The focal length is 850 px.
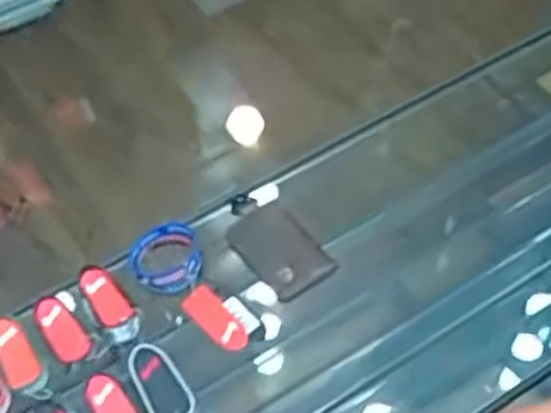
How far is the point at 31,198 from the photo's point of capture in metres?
2.011

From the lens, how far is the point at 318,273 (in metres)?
0.821

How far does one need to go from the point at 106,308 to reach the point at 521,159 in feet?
2.722

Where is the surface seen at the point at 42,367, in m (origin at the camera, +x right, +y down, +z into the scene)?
(-0.210, 0.145, 0.758)

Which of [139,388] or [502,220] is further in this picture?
[502,220]

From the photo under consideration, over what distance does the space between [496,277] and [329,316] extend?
0.309 meters

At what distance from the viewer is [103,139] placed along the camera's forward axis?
207.4 cm

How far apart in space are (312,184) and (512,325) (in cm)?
57.1

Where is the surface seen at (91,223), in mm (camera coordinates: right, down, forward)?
(-452, 44, 2085)

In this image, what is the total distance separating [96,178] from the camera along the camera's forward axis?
209.6cm

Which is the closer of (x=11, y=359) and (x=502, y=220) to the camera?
(x=11, y=359)

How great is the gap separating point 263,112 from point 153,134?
2.738 ft

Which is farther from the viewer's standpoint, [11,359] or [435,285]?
[435,285]

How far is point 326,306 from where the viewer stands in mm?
1426

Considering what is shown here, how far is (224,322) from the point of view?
0.784m

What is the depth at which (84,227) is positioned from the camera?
6.780 feet

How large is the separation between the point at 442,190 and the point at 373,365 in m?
0.359

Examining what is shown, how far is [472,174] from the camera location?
53.95 inches

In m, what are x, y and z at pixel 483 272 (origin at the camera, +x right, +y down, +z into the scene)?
(0.365, 0.117, 1.476)

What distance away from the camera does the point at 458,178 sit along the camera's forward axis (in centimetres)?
136.7

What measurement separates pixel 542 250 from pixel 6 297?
124.0 cm
